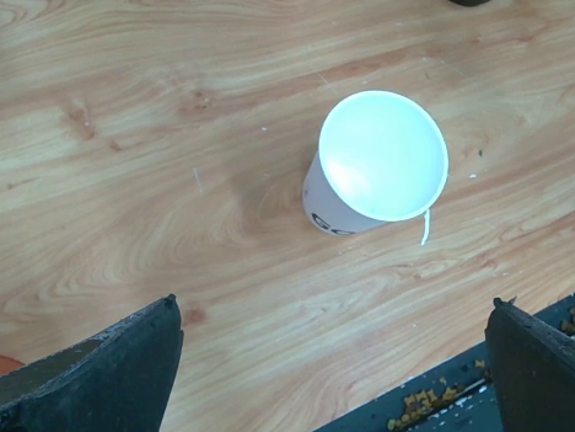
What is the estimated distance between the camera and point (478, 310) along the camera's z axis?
17.61 inches

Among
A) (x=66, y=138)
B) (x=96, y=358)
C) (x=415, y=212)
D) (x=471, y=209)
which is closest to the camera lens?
(x=96, y=358)

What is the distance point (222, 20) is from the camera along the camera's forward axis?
0.464m

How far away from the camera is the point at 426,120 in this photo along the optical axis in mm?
352

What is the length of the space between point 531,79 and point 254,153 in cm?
29.6

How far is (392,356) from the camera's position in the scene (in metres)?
0.422

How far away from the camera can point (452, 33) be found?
51.2 cm

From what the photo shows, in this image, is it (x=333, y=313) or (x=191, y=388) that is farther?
(x=333, y=313)

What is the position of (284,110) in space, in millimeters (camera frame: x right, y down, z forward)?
(-1, -88, 455)

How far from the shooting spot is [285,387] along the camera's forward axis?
1.312 feet

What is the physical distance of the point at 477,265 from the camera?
458 mm

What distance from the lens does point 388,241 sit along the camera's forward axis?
446mm

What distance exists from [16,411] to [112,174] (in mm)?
355

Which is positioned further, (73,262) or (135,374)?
(73,262)

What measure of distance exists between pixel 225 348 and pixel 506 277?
0.256 meters

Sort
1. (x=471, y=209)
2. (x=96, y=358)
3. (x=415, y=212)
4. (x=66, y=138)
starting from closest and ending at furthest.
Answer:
(x=96, y=358), (x=415, y=212), (x=66, y=138), (x=471, y=209)

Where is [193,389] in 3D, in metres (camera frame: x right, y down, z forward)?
(-0.068, 0.126, 0.387)

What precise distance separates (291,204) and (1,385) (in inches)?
13.89

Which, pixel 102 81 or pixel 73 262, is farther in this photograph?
pixel 102 81

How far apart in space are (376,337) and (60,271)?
24.2 cm

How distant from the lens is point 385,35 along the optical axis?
0.495 metres

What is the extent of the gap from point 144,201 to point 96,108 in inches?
3.14

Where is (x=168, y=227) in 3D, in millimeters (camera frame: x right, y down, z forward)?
(-89, 9, 412)
